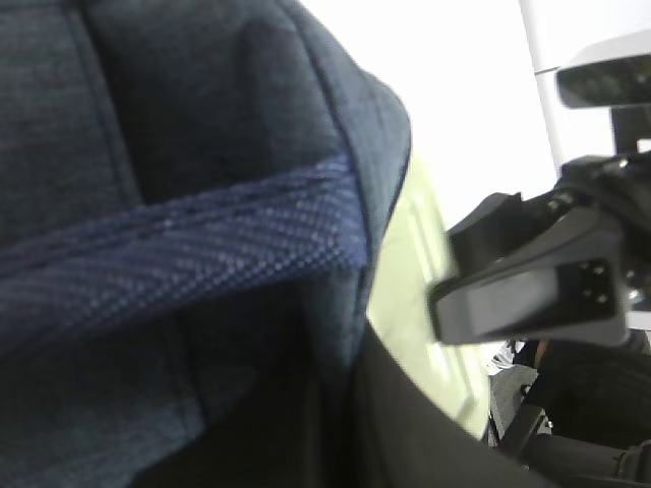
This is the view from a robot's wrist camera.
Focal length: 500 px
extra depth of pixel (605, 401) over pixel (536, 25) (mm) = 324
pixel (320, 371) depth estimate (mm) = 88
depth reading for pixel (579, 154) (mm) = 714
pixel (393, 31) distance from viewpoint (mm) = 472
